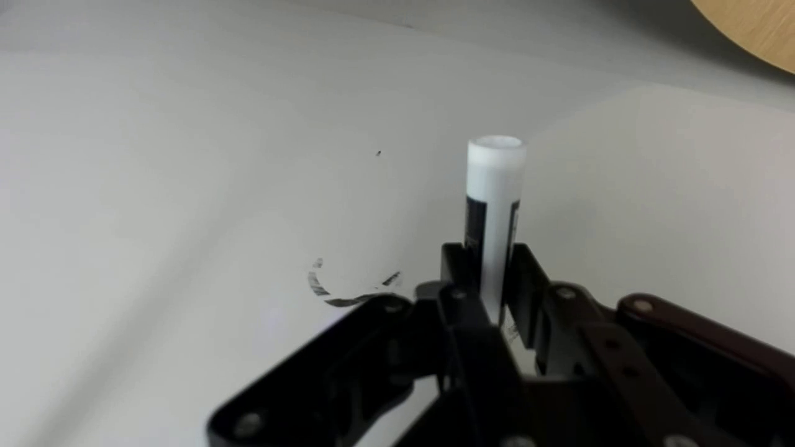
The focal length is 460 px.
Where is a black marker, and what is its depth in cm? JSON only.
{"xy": [496, 171], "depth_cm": 14.1}
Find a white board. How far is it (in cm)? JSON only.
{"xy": [186, 185], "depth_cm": 27.8}
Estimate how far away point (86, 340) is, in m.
0.203
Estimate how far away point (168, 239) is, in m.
0.248
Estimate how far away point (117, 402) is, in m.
0.187
